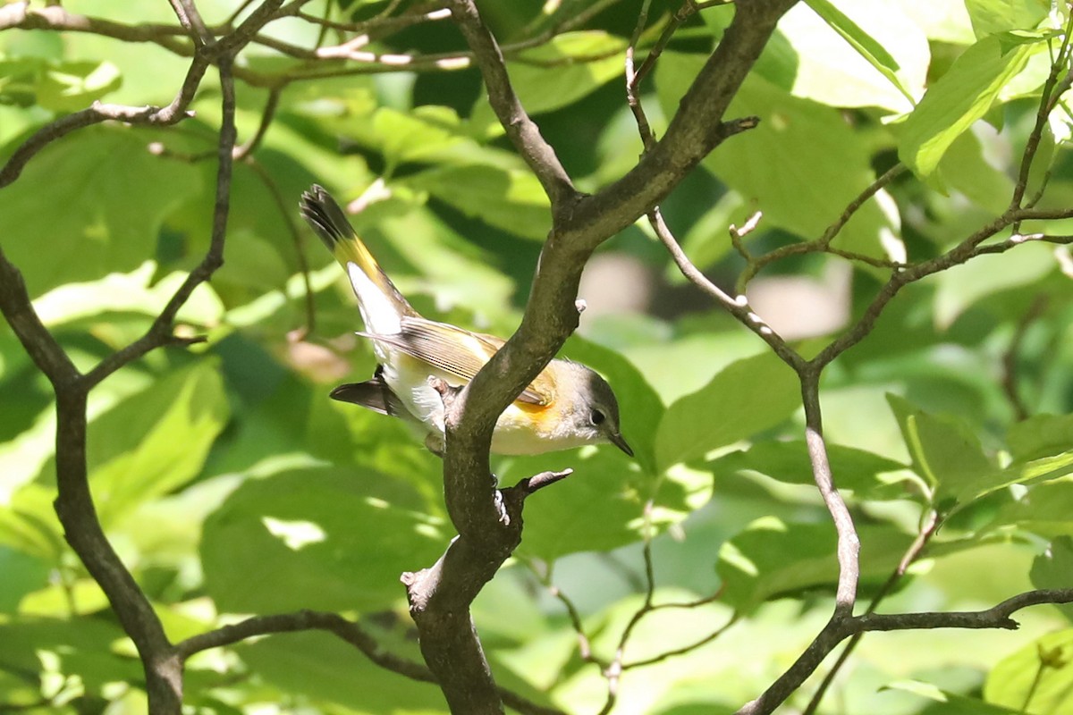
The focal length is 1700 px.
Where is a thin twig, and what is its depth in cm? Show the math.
Pixel: (295, 240)
Edge pixels: (250, 156), (315, 328)
Apparent size = √((315 − 250)² + (328 − 156)²) = 184 px
Real size ≈ 5.5 cm
Depth = focal length × real size ÷ apparent size = 1700 × 5.5 ÷ 184 = 50.8 cm
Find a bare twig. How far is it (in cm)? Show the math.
Pixel: (208, 259)
Edge pixels: (92, 385), (227, 60)
Apparent size = √((227 − 92)² + (385 − 60)²) = 352 px
Real size ≈ 8.9 cm
Depth = focal length × real size ÷ apparent size = 1700 × 8.9 ÷ 352 = 43.0 cm
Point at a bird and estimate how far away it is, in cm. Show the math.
Pixel: (454, 361)
Edge pixels: (299, 207), (631, 455)
Apparent size = √((631 − 299)² + (455 − 207)²) = 414 px
Real size ≈ 12.6 cm
Depth = focal length × real size ÷ apparent size = 1700 × 12.6 ÷ 414 = 51.7 cm
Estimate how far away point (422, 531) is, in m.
0.431
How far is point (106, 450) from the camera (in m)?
0.496
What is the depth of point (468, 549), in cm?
36.4
